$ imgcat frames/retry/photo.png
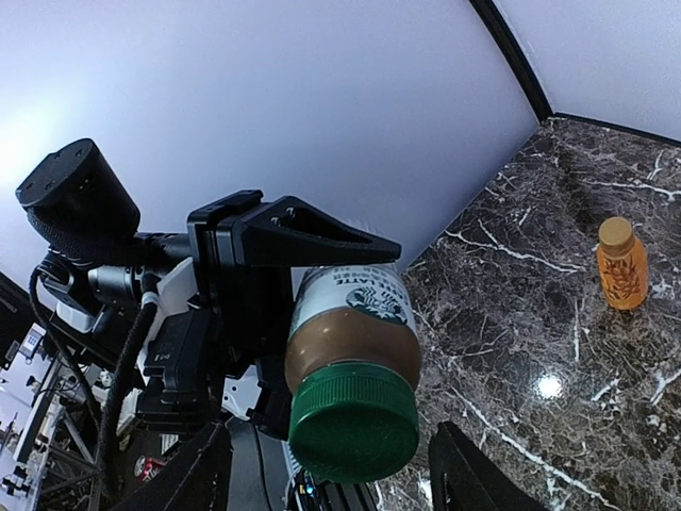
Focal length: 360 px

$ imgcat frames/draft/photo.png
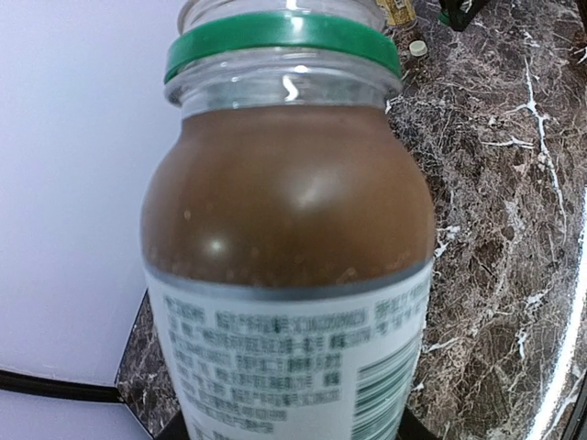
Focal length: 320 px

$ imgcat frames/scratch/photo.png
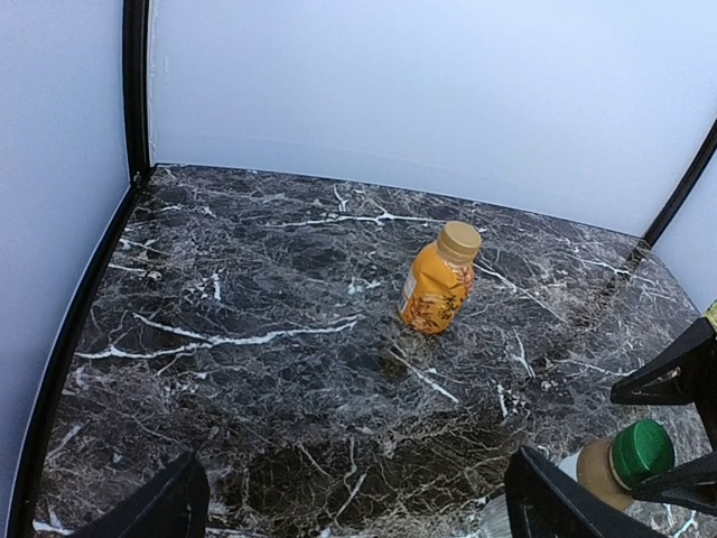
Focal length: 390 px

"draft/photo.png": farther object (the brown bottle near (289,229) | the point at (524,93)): The point at (524,93)
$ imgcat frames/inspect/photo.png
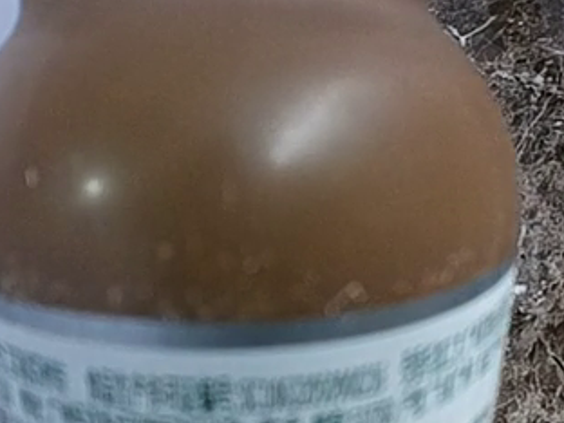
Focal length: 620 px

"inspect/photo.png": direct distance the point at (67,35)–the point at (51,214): 1.5 centimetres
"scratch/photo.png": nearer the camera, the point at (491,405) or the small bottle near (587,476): The small bottle near (587,476)
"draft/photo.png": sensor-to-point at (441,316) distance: 29.8 centimetres
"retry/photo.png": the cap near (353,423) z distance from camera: 9.4 centimetres
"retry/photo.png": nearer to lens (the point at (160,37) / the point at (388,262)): The point at (388,262)
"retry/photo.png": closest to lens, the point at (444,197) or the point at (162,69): The point at (162,69)
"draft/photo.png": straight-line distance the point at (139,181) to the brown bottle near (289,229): 61.8 centimetres
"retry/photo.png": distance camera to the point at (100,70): 43.5 centimetres
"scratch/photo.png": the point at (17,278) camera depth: 25.2 centimetres
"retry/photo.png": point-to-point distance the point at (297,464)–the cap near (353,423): 55.3 centimetres
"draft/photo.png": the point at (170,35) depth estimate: 55.2 centimetres
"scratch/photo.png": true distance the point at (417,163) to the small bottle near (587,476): 55.3 centimetres
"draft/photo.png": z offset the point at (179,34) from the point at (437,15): 10.5 centimetres
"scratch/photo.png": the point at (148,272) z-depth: 37.9 centimetres
